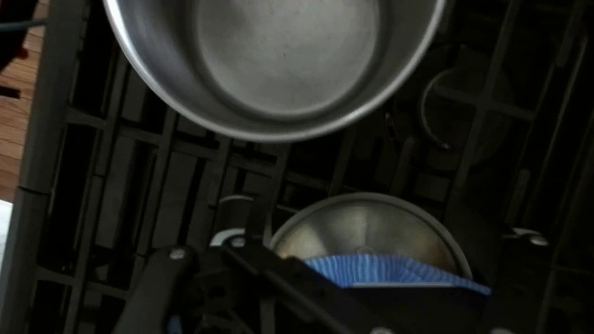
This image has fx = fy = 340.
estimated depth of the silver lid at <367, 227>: 0.281 metres
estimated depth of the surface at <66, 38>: 0.293 metres
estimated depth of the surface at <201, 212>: 0.306 metres
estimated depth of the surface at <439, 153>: 0.303 metres
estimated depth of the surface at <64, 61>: 0.294 metres
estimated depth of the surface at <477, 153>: 0.304 metres
